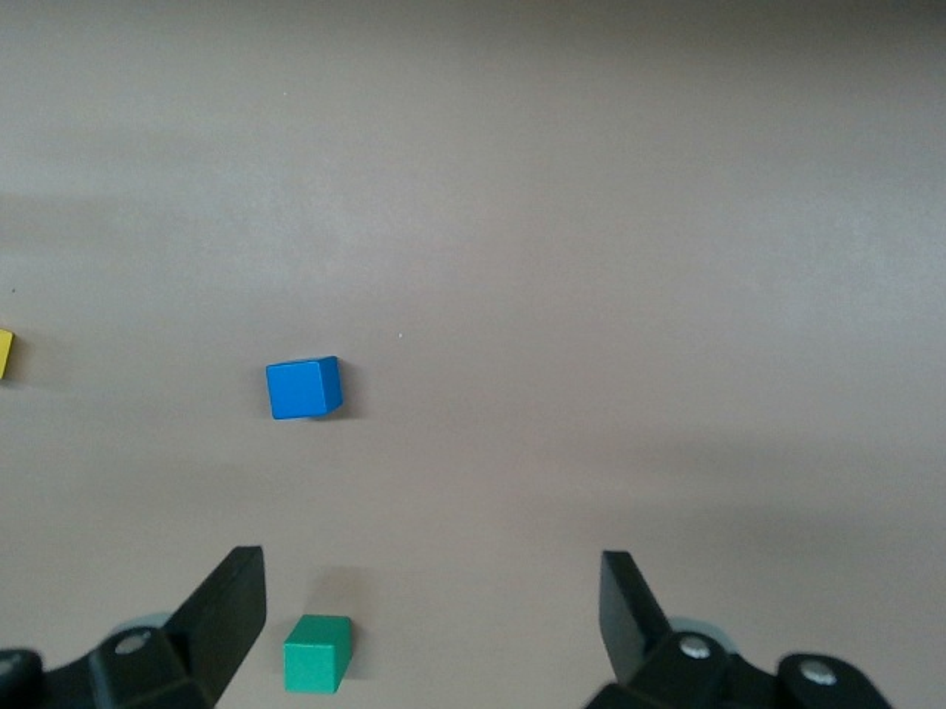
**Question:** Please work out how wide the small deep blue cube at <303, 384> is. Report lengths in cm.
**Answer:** My estimate is 6 cm.

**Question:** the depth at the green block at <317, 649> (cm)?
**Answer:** Around 53 cm.

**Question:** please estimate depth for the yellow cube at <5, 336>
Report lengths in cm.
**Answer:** Around 56 cm.

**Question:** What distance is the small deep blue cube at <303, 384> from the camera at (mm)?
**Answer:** Around 499 mm.

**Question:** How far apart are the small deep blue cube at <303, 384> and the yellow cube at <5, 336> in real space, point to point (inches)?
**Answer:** About 13 in, straight-line.

